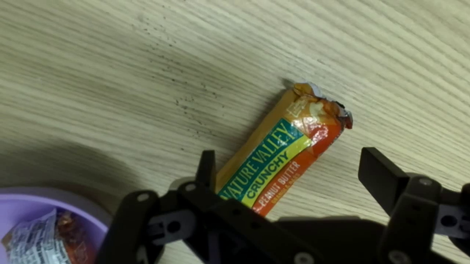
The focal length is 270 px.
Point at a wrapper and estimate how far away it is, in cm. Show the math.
Position in the image: (301, 127)
Endpoints: (257, 127), (303, 172)
Apparent span = √((303 - 257)² + (172 - 127)²) = 64 px
Actual span ≈ 4.0 cm
Depth = focal length · actual span / apparent span = 270 · 4.0 / 64 = 16.9 cm
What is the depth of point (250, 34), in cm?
16.6
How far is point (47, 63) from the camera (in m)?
0.154
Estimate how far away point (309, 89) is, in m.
0.164
